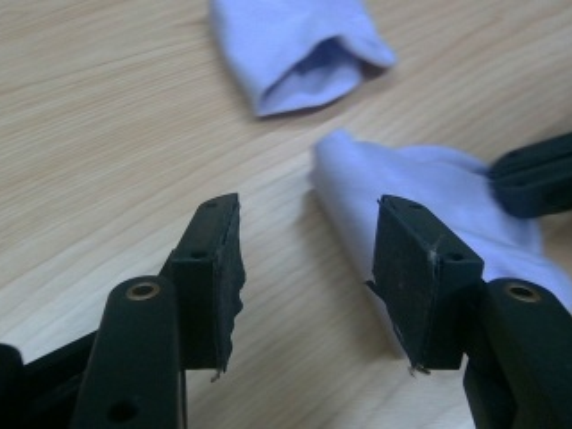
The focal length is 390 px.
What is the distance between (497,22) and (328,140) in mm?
200

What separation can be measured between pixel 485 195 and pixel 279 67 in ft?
0.350

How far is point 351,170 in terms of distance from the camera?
12.7 centimetres

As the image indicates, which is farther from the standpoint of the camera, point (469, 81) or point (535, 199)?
point (469, 81)

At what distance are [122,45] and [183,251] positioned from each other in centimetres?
18.4

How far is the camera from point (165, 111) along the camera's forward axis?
0.625 ft

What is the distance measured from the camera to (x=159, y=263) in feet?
0.494

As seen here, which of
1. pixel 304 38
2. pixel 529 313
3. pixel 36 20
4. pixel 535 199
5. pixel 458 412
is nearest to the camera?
pixel 529 313

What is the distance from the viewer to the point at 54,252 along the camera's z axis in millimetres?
148

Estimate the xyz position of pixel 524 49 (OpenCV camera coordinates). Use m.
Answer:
(0.148, -0.103, 0.244)

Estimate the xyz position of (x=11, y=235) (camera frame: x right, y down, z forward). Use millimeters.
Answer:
(-110, 8, 150)

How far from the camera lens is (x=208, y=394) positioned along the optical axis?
129mm

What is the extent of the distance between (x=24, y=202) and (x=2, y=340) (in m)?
0.057

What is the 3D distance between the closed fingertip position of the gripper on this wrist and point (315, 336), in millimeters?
48

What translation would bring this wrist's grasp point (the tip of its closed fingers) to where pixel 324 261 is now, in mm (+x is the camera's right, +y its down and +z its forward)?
(9, 13, 44)

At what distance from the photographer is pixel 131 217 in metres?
0.160

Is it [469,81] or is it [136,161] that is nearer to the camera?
[136,161]

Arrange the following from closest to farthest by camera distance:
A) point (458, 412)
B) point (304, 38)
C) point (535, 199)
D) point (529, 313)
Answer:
point (529, 313) < point (458, 412) < point (535, 199) < point (304, 38)

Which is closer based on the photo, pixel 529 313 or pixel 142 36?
pixel 529 313

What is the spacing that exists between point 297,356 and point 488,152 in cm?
14.0

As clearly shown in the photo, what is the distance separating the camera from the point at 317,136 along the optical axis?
0.191 meters

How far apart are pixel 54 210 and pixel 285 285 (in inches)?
3.98

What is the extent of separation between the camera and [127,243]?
15.3cm

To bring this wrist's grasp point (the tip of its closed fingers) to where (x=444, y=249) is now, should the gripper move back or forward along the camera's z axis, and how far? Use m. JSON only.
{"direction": "back", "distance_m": 0.036}

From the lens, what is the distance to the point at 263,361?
0.136 metres

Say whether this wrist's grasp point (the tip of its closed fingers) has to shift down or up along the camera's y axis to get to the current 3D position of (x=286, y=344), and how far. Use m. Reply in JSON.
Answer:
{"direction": "down", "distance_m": 0.040}

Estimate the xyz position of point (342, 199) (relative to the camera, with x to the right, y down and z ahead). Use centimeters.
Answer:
(1.9, -0.5, 13.0)
